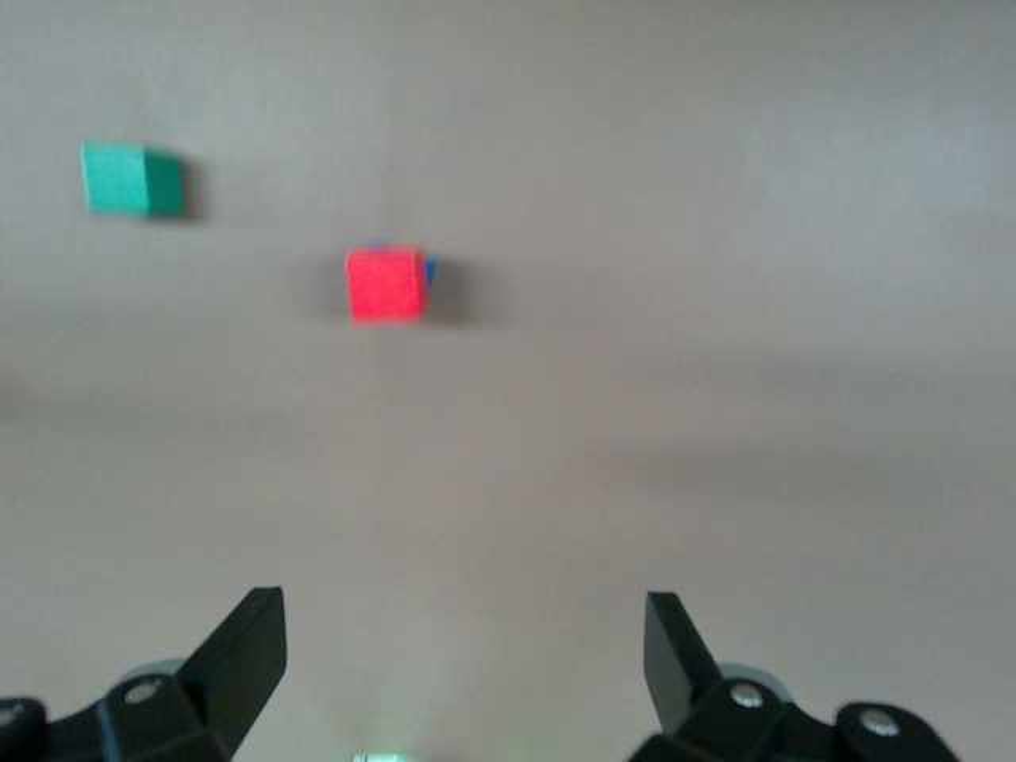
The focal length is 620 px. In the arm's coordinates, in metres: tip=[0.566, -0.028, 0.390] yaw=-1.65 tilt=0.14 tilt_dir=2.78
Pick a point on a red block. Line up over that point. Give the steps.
Red block: at (386, 278)
Going straight down, the gripper lands at: (512, 340)
Error right in the image ≈ -0.089 m
Error up in the image ≈ 0.061 m
Image right, in the arm's axes = (cos(yaw), sin(yaw)) = (cos(-1.65), sin(-1.65)) = (-0.079, -0.997)
Image up, in the arm's axes = (-sin(yaw), cos(yaw)) = (0.997, -0.079)
Move = error right · image right + error up · image up = -0.089 · (-0.079, -0.997) + 0.061 · (0.997, -0.079) = (0.068, 0.084) m
New position = tip + move = (0.566, -0.028) + (0.068, 0.084) = (0.634, 0.056) m
Distance to move = √(0.068² + 0.084²) = 0.108 m
Lined up already (within 0.02 m)? 0.108 ≥ 0.02, so no
